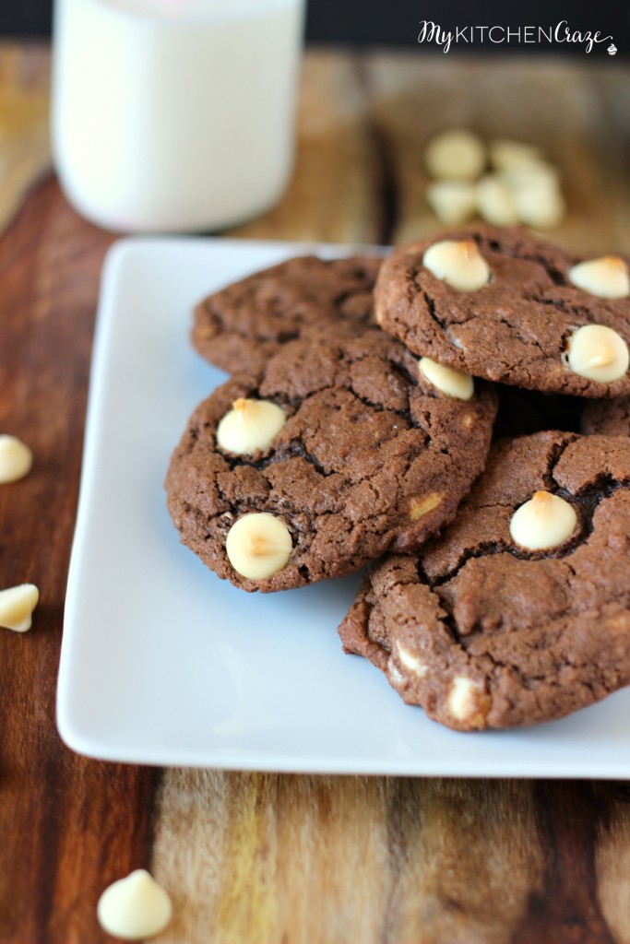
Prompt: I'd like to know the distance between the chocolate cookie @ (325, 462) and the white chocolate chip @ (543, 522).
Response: 1.8 in

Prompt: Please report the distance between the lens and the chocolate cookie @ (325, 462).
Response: 12.9 in

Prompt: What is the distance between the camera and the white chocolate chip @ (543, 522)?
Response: 12.4 in

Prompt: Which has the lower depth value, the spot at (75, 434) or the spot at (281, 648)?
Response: the spot at (281, 648)

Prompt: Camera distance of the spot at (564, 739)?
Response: 12.1 in

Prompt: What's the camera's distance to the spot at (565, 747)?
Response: 12.0 in

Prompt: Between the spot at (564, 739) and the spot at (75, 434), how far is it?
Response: 5.5 in

